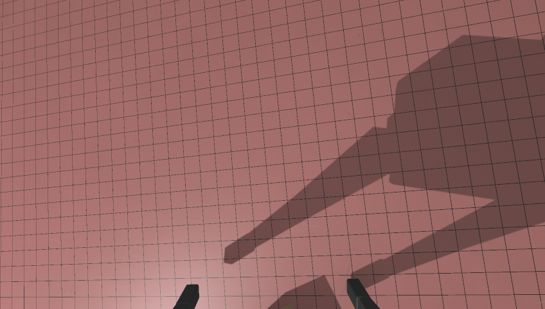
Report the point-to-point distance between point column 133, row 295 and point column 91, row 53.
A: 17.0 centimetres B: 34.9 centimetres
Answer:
A
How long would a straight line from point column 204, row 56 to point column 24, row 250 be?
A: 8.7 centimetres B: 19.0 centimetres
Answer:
B
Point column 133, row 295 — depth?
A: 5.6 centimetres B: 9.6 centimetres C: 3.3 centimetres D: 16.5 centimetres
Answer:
D
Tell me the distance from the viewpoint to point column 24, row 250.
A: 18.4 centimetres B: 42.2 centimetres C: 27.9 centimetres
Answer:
A
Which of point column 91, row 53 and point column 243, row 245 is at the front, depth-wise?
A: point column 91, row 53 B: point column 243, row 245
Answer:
B
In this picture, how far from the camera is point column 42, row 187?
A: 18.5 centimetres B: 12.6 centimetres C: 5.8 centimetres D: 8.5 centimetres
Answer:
A
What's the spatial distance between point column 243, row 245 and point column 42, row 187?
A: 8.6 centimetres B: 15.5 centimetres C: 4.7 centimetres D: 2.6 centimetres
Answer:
B
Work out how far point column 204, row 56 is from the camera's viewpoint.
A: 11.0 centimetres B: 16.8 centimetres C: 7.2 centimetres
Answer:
B
